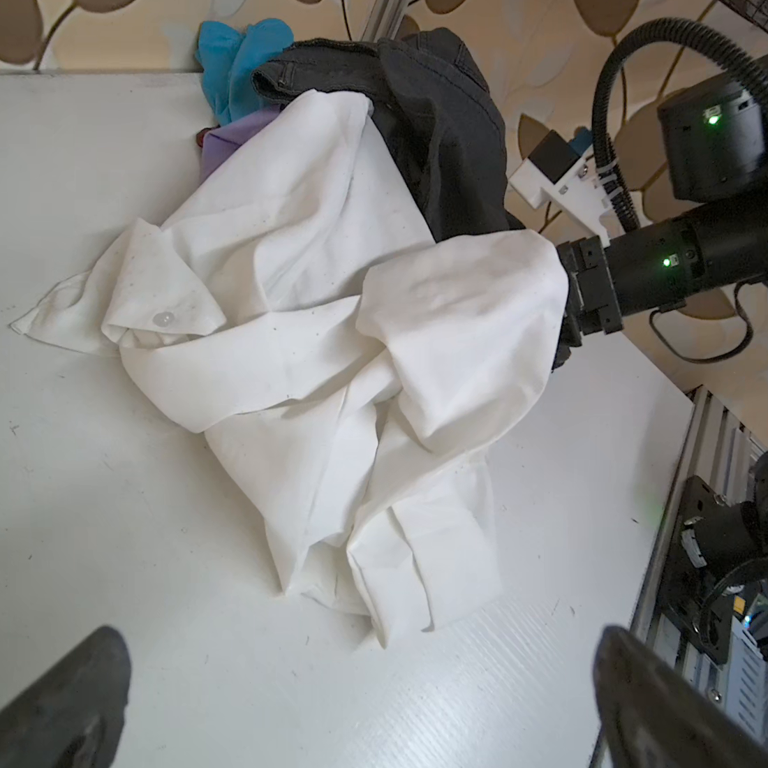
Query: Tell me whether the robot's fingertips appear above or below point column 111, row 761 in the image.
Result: Above.
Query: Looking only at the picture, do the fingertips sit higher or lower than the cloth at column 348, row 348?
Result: Lower.
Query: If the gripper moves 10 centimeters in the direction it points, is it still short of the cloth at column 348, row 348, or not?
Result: Yes.
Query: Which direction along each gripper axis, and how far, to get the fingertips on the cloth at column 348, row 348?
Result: Left: 0.6 centimeters, down: 2.1 centimeters, forward: 20.2 centimeters.
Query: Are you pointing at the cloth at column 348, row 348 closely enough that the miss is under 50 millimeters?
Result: Yes.
